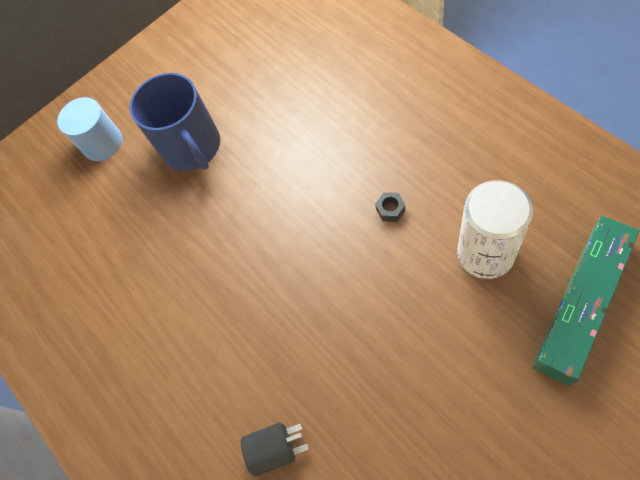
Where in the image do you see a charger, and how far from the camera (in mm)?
(270, 448), 601 mm

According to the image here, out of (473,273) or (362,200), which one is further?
(362,200)

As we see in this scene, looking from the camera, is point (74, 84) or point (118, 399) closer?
point (118, 399)

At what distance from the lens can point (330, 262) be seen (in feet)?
2.359

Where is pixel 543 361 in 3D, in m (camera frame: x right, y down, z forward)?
(0.229, 0.124, 0.600)

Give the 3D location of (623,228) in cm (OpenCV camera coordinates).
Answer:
(33.4, -1.3, 64.4)

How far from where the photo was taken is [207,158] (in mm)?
799

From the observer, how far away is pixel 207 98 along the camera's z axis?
33.55 inches

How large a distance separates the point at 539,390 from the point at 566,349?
0.056 meters

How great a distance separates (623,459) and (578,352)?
0.112 meters

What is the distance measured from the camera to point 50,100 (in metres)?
0.893

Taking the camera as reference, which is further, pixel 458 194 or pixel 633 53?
pixel 633 53

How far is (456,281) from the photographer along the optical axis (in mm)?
686

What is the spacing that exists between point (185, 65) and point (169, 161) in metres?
0.183

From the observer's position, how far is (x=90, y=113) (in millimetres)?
787

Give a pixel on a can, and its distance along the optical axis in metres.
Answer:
[493,228], 0.576 metres

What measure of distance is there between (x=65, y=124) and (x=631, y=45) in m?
1.643

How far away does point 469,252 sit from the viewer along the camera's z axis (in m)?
0.636

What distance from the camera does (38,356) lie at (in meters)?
0.726
